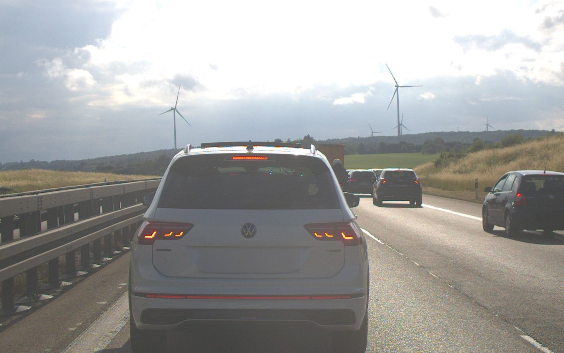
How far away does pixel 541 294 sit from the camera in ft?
44.1

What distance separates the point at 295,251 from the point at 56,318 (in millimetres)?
4092

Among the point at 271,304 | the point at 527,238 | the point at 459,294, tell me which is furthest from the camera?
the point at 527,238

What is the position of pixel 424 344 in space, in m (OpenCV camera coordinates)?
(1.19, 1.40, 9.53)

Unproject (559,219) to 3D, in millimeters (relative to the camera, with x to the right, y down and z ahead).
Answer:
(5687, 882, 23487)

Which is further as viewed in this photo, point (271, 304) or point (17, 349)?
point (17, 349)

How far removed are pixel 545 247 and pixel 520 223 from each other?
11.7 feet

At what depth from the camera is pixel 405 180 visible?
43444 mm

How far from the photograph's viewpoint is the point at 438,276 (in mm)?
15463

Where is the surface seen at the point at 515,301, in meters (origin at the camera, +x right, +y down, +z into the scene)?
(2.57, 1.36, 12.58)

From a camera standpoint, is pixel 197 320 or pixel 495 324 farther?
pixel 495 324

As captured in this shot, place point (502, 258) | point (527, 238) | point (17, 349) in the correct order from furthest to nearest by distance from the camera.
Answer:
point (527, 238) → point (502, 258) → point (17, 349)

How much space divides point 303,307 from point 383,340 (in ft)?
7.11

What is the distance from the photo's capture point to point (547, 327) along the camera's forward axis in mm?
10691

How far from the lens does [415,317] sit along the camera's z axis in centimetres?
1121

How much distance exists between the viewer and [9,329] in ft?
35.8

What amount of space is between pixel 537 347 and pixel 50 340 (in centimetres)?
414

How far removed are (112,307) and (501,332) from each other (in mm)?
4102

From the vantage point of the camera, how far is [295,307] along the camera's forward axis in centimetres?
791

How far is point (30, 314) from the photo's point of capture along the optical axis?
1219cm

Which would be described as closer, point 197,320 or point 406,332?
point 197,320

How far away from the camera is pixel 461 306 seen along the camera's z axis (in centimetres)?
1221

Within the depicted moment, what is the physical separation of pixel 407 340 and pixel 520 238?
14.8 metres
